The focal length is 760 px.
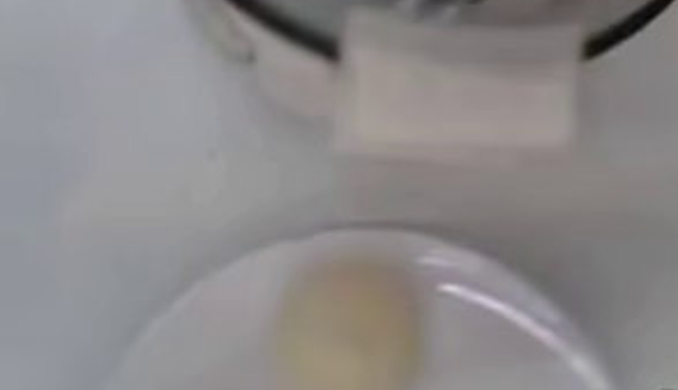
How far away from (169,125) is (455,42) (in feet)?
0.786

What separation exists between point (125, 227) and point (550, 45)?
0.910 ft

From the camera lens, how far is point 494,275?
0.440 metres

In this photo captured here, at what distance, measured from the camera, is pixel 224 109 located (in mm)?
466

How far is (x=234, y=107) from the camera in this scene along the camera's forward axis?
0.467 metres

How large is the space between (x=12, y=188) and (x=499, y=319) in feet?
0.925

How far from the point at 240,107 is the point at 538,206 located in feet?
0.622

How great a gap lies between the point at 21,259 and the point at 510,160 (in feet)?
0.936

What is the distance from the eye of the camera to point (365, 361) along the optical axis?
43.5 cm

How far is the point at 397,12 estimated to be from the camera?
0.261m

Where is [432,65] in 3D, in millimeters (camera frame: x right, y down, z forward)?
(34, -46, 271)

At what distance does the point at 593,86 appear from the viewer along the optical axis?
48.1 cm

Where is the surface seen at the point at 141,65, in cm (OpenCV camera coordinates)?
(-11.1, -7.4, 46.9)

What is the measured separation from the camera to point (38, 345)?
438 millimetres

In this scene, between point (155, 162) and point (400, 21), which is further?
point (155, 162)

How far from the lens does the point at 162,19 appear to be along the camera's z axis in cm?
47.4

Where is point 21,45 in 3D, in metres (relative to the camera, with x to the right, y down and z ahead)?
(-0.175, -0.083, 0.468)

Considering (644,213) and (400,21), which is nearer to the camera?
(400,21)

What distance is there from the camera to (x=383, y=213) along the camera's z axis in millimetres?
460

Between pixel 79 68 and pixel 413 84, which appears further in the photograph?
pixel 79 68

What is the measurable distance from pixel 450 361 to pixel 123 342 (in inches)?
7.21
